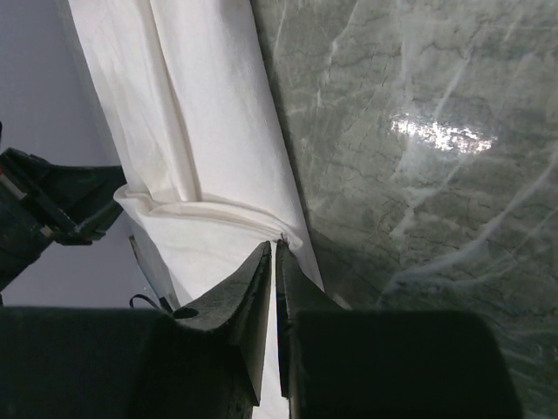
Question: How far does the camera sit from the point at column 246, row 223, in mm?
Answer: 170 millimetres or so.

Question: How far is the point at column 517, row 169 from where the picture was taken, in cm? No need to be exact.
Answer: 7 centimetres from the camera.

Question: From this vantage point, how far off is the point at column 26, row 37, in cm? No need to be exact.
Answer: Around 50 centimetres.

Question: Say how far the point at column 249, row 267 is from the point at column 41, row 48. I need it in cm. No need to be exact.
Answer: 61 centimetres

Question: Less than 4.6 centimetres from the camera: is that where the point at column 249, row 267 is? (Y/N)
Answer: N

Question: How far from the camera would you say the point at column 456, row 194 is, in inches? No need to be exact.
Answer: Estimated at 3 inches.

